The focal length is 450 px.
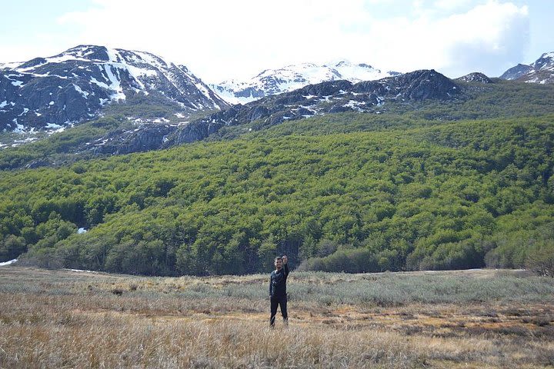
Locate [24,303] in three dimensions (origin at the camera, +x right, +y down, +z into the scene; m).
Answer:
(-7.64, 3.59, 13.58)

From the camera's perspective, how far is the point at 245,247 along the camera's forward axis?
233 ft

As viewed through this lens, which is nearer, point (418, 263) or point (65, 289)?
point (65, 289)

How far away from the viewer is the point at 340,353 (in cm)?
749

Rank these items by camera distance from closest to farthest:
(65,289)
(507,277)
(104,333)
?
(104,333) < (65,289) < (507,277)

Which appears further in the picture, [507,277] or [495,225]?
[495,225]

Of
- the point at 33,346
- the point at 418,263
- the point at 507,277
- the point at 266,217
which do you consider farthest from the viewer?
the point at 266,217

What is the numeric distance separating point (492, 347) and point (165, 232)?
68260 millimetres

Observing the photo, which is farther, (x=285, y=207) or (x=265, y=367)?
(x=285, y=207)

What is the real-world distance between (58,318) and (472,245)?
2324 inches

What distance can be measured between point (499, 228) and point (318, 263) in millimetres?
26851

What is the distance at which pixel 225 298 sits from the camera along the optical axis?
2195 centimetres

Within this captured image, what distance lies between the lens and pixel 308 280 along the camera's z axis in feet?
111

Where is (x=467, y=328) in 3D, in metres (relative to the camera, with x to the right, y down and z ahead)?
(5.75, 4.35, 13.55)

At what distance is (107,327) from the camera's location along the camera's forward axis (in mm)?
8680

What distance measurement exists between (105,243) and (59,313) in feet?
215

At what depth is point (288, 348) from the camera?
292 inches

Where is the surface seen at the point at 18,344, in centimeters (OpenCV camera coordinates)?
(-384, 237, 666)

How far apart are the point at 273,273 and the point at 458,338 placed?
16.0ft

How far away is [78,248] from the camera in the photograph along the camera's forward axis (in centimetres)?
7338

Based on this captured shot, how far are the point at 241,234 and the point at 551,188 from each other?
180ft

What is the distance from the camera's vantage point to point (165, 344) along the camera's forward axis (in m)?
7.43

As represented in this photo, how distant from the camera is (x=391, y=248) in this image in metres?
65.9
